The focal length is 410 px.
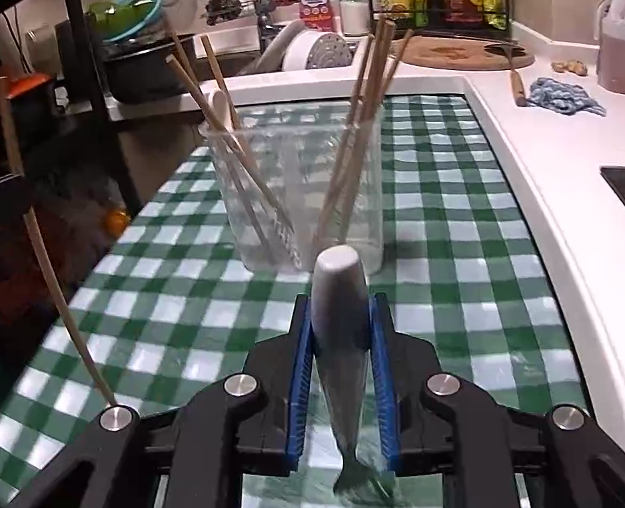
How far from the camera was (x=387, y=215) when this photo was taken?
1.474ft

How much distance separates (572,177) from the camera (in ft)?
1.214

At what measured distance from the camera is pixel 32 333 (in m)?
0.702

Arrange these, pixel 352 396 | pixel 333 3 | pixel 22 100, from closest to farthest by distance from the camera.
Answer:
pixel 352 396
pixel 22 100
pixel 333 3

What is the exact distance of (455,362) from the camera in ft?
0.958

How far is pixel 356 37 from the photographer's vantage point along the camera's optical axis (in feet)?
3.627

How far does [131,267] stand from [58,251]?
20.92 inches

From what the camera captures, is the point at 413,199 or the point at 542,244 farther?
the point at 413,199

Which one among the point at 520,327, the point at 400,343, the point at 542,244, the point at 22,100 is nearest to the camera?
the point at 400,343

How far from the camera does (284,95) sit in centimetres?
77.5

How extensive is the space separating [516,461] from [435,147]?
0.561m

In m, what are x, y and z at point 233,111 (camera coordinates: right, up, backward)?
(-0.073, 0.127, -0.350)

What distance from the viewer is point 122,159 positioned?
0.927 m

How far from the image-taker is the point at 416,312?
0.339 metres

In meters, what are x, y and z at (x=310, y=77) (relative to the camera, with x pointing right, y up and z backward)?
(-0.007, 0.359, -0.781)

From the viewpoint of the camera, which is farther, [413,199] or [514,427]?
[413,199]

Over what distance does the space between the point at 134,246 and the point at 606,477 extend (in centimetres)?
50.1

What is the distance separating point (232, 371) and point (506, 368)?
0.212 meters

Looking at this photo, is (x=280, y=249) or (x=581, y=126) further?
(x=581, y=126)

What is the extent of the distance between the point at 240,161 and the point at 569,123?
0.463 meters

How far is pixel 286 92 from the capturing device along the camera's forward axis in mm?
772

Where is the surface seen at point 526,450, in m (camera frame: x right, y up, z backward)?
(0.040, -0.039, -0.065)

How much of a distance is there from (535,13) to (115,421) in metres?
1.062
